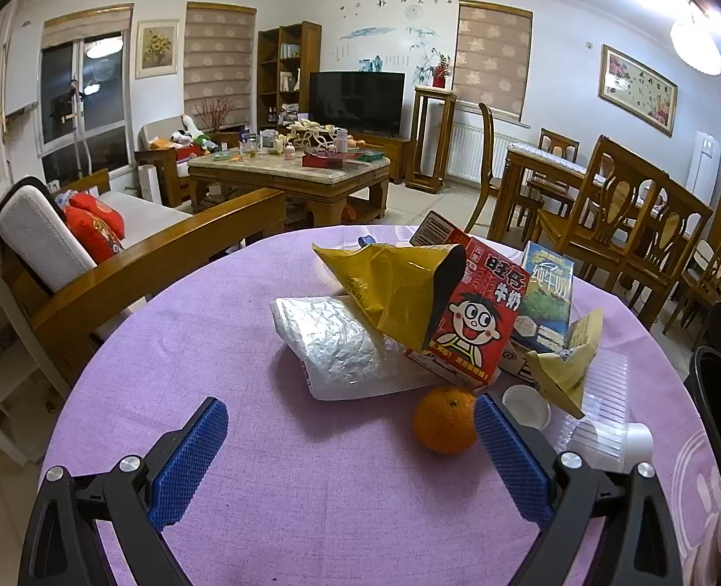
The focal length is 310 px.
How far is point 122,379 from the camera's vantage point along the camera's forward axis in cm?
16.9

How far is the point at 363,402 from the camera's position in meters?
0.185

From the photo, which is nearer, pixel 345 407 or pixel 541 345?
pixel 541 345

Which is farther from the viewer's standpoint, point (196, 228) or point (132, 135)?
point (132, 135)

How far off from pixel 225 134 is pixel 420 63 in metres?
2.235

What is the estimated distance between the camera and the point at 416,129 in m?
2.791

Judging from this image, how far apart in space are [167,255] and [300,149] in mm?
1549

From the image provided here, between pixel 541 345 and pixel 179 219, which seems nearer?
pixel 541 345

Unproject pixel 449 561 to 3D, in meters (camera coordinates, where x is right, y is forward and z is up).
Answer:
(0.046, 0.105, -0.132)

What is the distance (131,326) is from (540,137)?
348.8 cm

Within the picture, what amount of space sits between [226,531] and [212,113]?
401.4 cm

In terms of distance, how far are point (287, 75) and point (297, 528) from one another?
4.260 meters

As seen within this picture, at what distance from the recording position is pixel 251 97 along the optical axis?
3339mm

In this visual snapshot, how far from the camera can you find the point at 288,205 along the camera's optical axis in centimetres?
191.0

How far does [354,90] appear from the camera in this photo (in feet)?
9.494

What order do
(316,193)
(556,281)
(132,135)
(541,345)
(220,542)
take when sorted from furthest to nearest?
1. (132,135)
2. (316,193)
3. (556,281)
4. (541,345)
5. (220,542)

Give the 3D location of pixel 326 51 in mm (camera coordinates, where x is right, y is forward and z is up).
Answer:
(-388, 3039, 3089)

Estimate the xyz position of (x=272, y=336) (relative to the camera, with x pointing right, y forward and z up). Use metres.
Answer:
(-0.066, 0.224, -0.032)

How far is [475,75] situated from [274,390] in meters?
3.606

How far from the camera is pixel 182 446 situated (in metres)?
0.070

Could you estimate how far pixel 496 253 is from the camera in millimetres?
166

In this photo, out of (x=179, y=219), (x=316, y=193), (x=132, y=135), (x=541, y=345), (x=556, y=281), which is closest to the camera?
(x=541, y=345)

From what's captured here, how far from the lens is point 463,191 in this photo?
3.140 m
